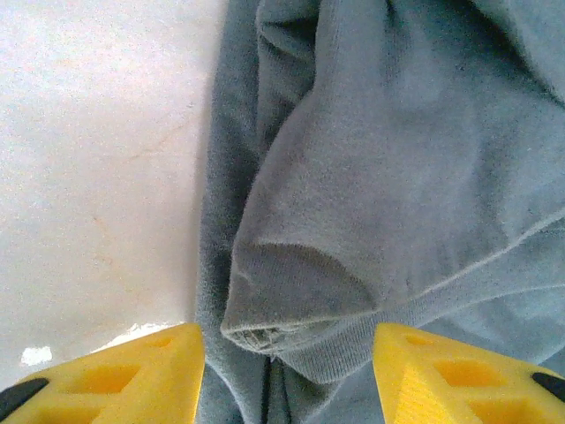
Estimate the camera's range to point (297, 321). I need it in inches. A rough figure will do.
4
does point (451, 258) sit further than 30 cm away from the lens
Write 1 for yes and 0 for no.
0
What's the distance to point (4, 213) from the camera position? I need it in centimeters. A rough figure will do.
9
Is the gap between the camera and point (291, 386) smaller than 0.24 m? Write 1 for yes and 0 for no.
1
